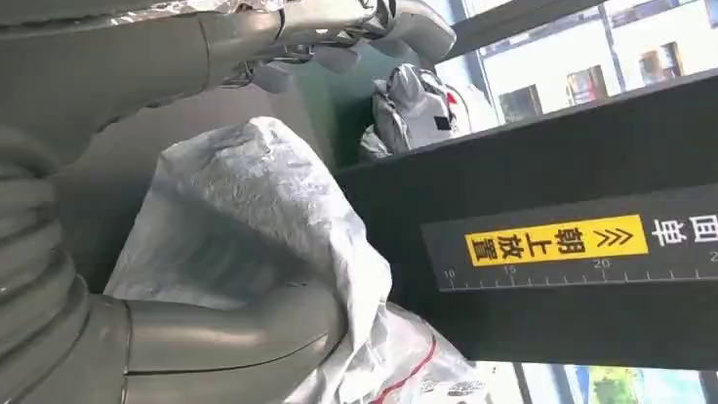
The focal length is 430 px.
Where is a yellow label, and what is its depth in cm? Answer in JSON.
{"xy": [600, 237], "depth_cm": 23.1}
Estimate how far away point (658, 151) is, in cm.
20.8
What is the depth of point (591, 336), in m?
0.24
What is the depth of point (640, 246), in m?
0.22
